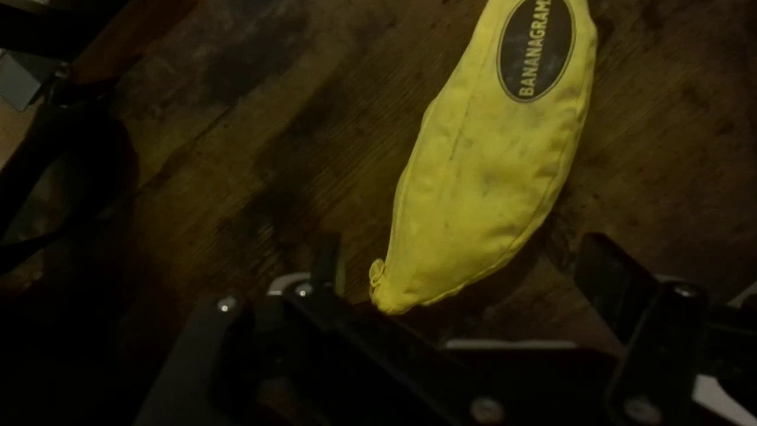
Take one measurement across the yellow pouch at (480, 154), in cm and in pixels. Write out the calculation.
True size ≈ 7.6 cm
Edge pixels: (419, 131), (562, 186)
Apparent size = √((562 - 419)² + (186 - 131)²) = 153 px
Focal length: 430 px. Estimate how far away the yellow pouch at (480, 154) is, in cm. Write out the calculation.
Distance from the camera = focal length × true size / apparent size = 430 × 7.6 / 153 = 21.4 cm
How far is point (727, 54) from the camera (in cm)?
25.5
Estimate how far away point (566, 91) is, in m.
0.197
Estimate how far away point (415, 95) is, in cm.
25.1
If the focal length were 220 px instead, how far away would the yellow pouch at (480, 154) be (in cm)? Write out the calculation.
Distance from the camera = focal length × true size / apparent size = 220 × 7.6 / 153 = 10.9 cm
